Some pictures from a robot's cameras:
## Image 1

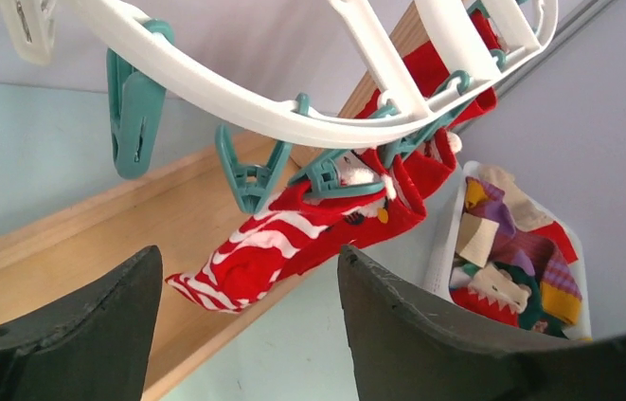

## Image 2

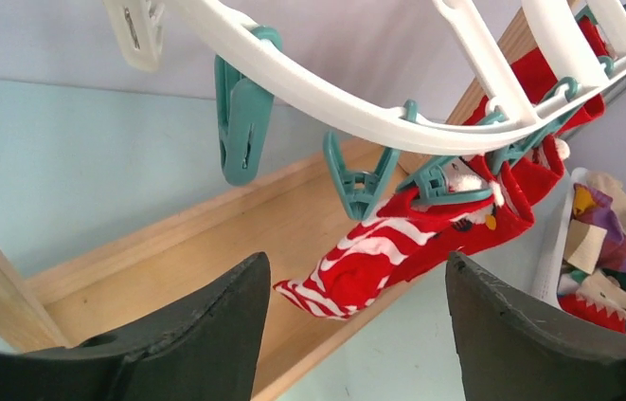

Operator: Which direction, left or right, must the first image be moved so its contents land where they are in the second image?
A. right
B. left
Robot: A.
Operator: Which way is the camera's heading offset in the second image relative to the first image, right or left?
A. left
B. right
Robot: A.
